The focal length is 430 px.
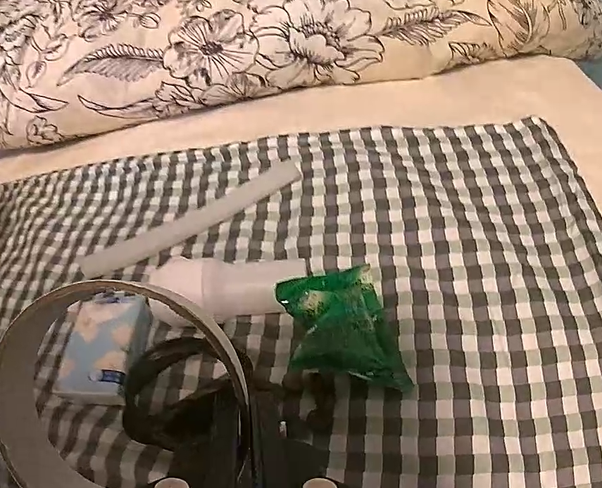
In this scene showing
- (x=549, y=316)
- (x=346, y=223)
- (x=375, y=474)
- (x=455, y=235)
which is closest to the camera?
(x=375, y=474)

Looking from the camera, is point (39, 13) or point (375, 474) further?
point (39, 13)

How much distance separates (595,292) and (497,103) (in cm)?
24.7

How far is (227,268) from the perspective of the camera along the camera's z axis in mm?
263

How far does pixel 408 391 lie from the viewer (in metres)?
0.221

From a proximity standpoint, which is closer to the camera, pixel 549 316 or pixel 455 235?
pixel 549 316

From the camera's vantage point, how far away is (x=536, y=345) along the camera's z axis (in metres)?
0.221

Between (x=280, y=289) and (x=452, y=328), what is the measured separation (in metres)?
0.103

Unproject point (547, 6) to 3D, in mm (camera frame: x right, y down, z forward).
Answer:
(315, -301, 419)

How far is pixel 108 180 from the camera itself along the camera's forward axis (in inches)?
16.33

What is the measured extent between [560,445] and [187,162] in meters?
0.379

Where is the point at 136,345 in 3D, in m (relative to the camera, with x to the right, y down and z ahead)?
(-0.103, 0.063, 0.255)

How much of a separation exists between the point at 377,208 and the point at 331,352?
0.131m

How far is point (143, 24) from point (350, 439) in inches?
18.21

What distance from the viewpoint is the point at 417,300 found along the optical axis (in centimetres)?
25.8

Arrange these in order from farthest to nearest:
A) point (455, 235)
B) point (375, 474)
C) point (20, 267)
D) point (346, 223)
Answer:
1. point (20, 267)
2. point (346, 223)
3. point (455, 235)
4. point (375, 474)

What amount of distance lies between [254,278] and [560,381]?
19.1cm

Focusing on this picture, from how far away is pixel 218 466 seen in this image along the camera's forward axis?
77 mm

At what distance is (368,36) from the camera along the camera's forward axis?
0.429 meters

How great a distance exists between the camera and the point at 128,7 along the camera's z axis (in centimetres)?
43.0

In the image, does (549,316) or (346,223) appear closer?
(549,316)

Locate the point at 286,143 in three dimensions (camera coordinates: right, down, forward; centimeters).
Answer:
(-1.1, -9.1, 38.6)

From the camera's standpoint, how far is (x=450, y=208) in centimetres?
30.2
